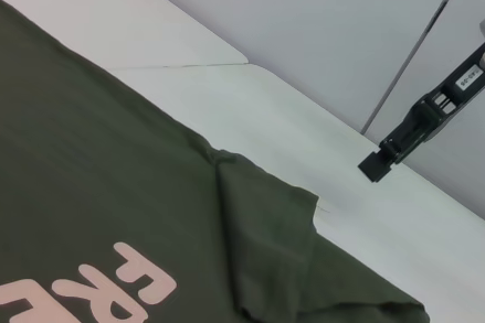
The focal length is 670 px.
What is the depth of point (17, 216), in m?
0.39
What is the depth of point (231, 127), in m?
0.68
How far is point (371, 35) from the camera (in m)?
0.87
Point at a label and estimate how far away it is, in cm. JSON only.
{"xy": [474, 73], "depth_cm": 51.2}
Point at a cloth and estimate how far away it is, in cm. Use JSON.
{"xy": [130, 258], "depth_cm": 40.7}
